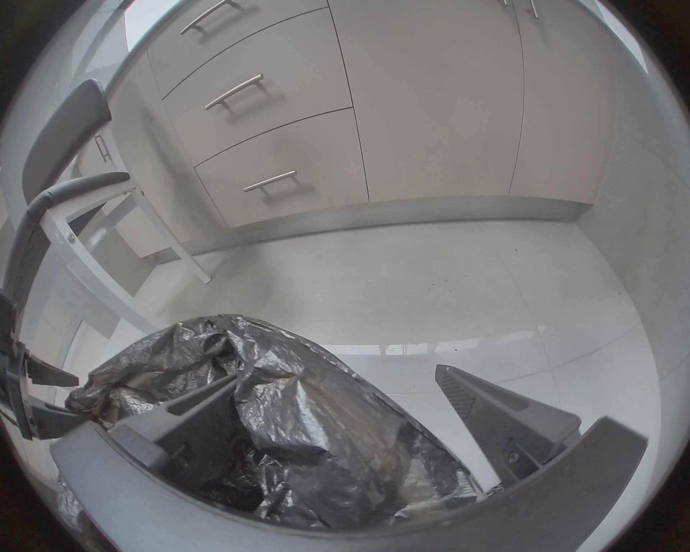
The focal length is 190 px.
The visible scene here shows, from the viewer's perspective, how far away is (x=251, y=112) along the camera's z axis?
300 millimetres

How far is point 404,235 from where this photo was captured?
51.5 centimetres

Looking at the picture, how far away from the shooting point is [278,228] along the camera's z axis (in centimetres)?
61.0

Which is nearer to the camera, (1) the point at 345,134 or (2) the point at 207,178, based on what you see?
(1) the point at 345,134

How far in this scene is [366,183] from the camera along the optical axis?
16.57 inches

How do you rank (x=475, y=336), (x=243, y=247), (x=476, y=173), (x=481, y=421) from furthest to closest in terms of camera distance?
(x=243, y=247), (x=476, y=173), (x=475, y=336), (x=481, y=421)

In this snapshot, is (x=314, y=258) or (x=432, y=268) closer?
(x=432, y=268)

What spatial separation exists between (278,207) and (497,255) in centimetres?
59.8

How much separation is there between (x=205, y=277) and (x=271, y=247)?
26.1 centimetres

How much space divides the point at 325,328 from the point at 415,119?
1.520 feet

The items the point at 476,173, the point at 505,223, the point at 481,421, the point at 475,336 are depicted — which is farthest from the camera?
the point at 505,223

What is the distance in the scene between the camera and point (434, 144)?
326 mm

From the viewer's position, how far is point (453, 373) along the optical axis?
0.246ft

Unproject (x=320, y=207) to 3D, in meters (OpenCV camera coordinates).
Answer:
(-0.062, -0.180, 0.478)

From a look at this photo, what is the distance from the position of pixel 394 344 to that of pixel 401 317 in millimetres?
57

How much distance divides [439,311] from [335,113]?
1.466 feet

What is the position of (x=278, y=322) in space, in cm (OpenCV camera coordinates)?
(-14.8, 10.6, 40.0)

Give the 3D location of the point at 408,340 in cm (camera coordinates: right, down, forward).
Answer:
(11.5, 11.7, 31.3)

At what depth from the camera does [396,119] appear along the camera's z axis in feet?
0.988

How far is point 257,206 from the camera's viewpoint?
487 millimetres

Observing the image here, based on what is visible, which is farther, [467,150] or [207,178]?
[207,178]

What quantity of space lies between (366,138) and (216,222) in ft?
1.730

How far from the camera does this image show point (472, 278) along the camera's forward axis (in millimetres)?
368
